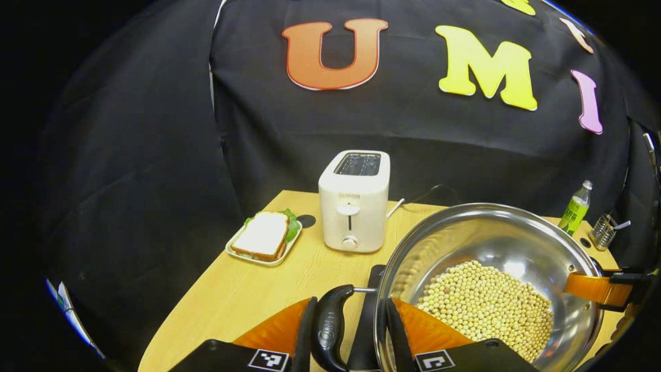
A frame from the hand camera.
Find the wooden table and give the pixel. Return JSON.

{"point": [232, 293]}

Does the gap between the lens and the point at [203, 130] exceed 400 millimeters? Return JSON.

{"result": true}

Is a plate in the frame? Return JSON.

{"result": true}

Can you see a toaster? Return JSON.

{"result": true}

